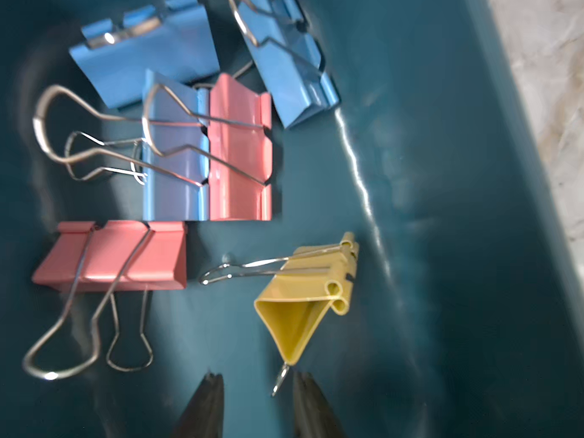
How far the fingers are from the yellow clip at pixel (297, 320)? No need to be exact. Spell it out.
one inch
